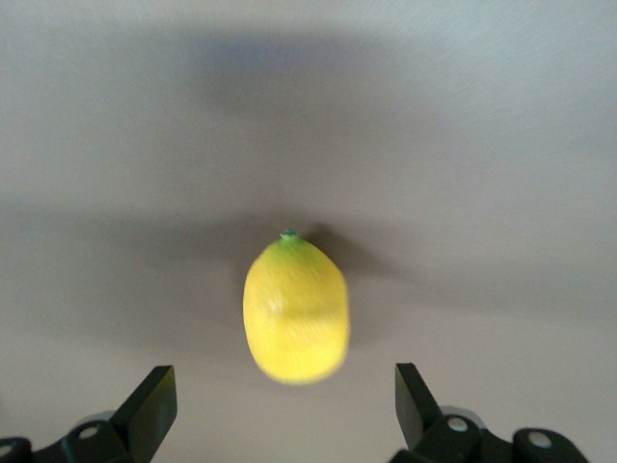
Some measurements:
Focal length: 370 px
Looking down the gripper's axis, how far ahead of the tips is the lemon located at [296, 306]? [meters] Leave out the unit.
0.03
